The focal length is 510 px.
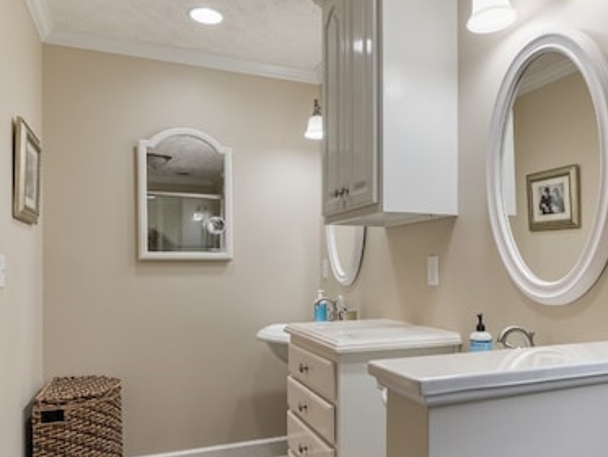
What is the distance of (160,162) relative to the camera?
3.17 meters

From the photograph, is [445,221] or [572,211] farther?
[445,221]

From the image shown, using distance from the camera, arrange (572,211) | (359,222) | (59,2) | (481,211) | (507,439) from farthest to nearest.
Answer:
(59,2)
(359,222)
(481,211)
(572,211)
(507,439)

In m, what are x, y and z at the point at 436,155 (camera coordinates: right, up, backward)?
(0.52, 0.28, -1.98)

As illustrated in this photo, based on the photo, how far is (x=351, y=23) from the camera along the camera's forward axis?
2.16 meters

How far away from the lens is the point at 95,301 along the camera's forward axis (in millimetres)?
3015

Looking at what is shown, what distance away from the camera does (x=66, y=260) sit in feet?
9.79

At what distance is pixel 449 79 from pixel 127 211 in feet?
6.46

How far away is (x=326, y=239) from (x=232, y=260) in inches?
24.0

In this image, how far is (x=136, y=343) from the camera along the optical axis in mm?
3059

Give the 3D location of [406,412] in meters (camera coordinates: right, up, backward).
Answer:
(0.16, -0.29, -0.78)

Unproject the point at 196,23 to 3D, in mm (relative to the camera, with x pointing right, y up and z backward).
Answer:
(-545, 1061, -2894)

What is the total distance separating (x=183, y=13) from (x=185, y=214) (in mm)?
1079

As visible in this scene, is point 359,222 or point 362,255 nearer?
point 359,222

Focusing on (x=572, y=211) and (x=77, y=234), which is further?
(x=77, y=234)

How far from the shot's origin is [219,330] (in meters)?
3.21

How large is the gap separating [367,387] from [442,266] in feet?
2.05

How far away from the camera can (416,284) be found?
2.26 metres

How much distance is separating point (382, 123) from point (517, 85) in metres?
0.48

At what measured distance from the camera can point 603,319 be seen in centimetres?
130

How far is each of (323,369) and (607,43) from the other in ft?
4.43

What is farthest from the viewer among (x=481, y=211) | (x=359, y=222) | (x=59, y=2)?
(x=59, y=2)

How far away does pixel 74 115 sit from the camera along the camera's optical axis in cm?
306
